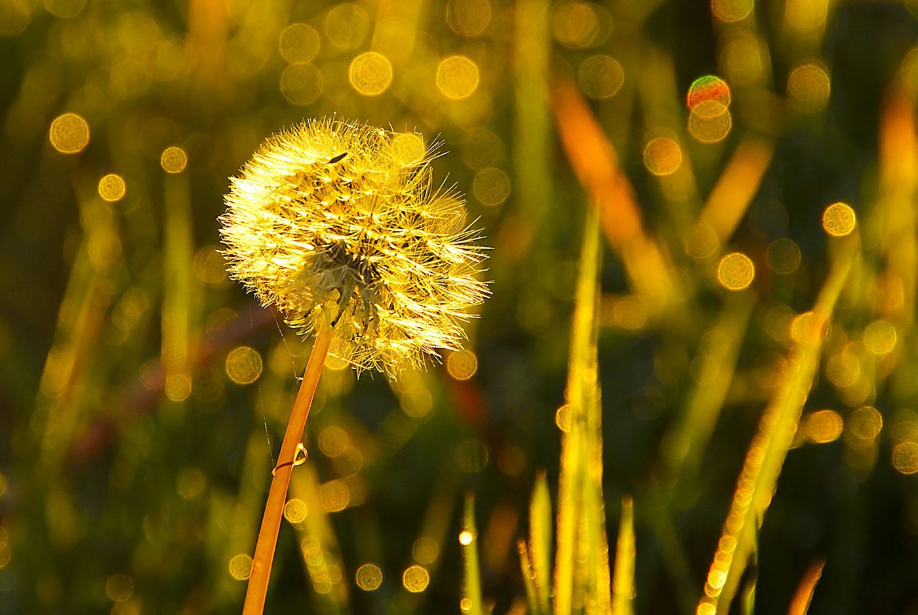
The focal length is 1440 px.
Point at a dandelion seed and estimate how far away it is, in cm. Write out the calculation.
Position in the image: (355, 244)
Opposite edges: (250, 160), (463, 332)
Size in the image = sqrt((463 - 250)**2 + (332 - 160)**2) = 274 px
Physical size ~ 4.3 cm
Distance = focal length * physical size / size in the image = 1440 * 4.3 / 274 = 22.6 cm
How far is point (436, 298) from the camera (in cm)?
22.9
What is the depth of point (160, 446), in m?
0.304
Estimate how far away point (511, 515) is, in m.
0.306
